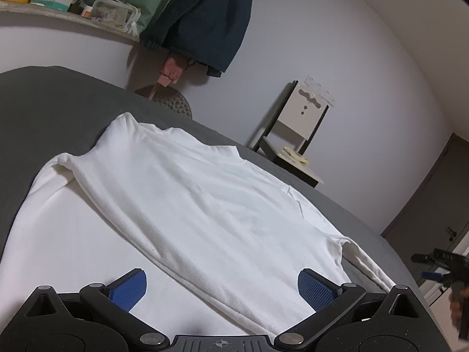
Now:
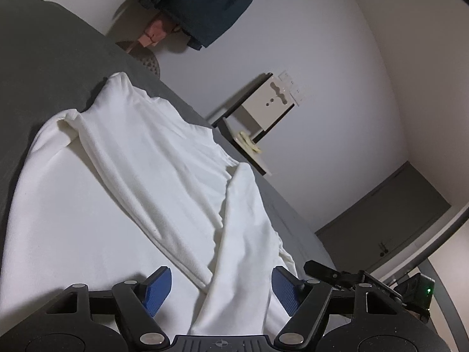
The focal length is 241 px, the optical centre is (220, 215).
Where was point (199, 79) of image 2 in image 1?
[230, 105]
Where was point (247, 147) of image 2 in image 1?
[294, 160]
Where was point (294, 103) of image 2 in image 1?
[328, 104]
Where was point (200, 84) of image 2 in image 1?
[232, 110]
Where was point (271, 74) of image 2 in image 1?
[296, 81]
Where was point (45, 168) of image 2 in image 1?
[42, 206]
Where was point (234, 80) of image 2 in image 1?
[263, 98]
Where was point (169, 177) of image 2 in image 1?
[179, 199]
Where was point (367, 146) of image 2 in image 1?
[411, 129]
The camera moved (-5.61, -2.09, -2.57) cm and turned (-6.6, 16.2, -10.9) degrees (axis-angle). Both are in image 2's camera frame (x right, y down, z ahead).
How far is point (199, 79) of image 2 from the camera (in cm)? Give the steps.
Match in image 1: (230, 105)
Lens distortion: too large to triangulate
Depth by eye ≈ 155.3 cm
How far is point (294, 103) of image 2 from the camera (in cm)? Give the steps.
Match in image 1: (328, 104)
Lens distortion: too large to triangulate
Depth by eye ≈ 179.0 cm
